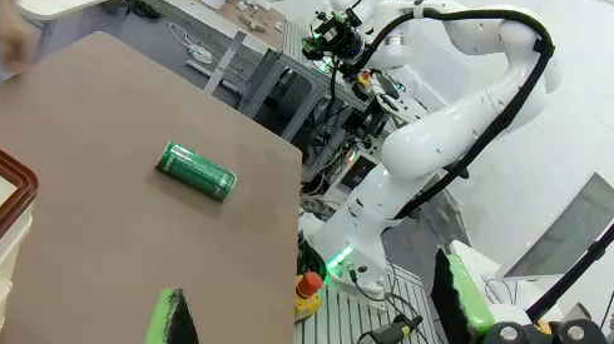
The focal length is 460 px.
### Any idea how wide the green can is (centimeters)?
5.5cm

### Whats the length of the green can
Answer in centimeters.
12.8cm

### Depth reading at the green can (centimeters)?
74.5cm

